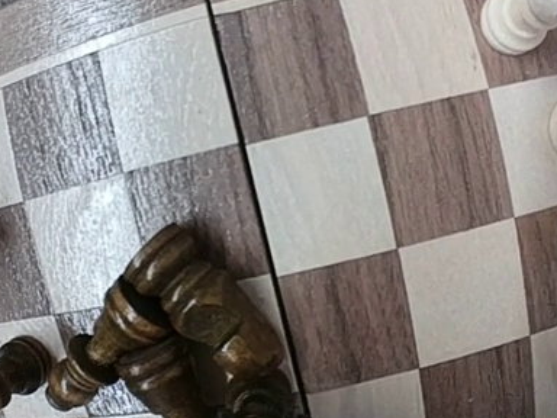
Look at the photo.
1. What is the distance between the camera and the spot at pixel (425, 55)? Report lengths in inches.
About 4.2 in from the camera.
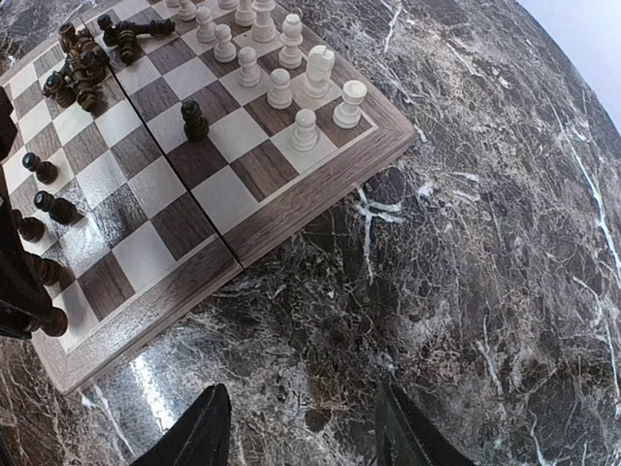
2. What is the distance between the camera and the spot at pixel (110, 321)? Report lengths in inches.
About 6.4 in from the camera.
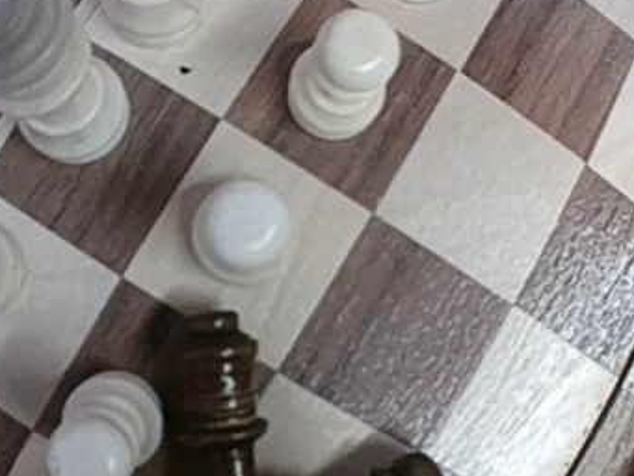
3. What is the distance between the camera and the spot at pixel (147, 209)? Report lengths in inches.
About 4.0 in from the camera.
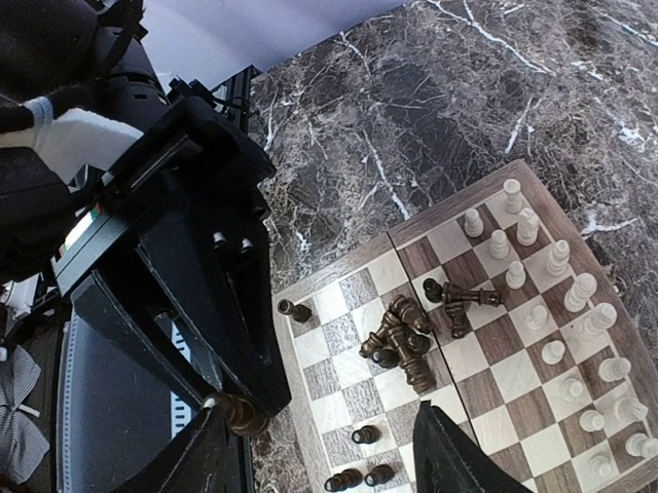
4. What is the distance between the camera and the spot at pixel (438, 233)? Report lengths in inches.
About 11.4 in from the camera.
